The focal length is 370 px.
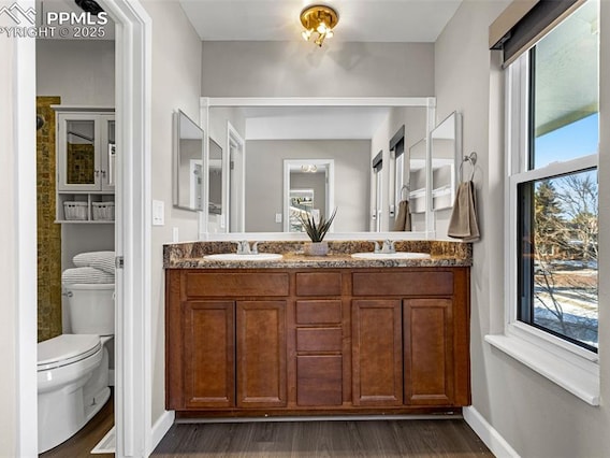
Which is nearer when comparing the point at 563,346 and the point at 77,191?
the point at 563,346

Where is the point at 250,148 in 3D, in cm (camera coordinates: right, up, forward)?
(-38, 56, 262)

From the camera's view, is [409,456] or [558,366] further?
[409,456]

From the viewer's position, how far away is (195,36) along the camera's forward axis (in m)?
2.44

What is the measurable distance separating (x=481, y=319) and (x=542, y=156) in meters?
0.83

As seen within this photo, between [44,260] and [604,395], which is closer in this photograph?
[604,395]

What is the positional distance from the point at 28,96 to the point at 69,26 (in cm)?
182

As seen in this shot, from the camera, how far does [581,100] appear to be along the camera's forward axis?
4.19 feet

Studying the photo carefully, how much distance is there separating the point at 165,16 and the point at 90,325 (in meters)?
1.90

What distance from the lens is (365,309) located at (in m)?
1.97

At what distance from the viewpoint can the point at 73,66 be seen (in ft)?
8.37

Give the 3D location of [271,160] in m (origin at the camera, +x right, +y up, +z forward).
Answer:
(-0.23, 0.48, 2.59)

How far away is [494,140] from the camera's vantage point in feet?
5.74

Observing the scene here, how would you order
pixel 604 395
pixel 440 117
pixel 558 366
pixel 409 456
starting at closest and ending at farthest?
pixel 604 395 → pixel 558 366 → pixel 409 456 → pixel 440 117

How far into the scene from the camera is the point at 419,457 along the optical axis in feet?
5.56

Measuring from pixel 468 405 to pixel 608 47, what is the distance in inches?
68.1

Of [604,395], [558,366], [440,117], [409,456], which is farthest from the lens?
[440,117]

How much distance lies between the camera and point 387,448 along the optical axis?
1771 millimetres

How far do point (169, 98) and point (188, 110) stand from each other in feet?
1.05

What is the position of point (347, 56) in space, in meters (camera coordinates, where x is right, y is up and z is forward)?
(0.29, 1.18, 2.54)

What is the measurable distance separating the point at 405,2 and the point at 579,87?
1.21m

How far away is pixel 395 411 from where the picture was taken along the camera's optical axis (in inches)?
79.6

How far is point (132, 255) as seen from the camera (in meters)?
1.69
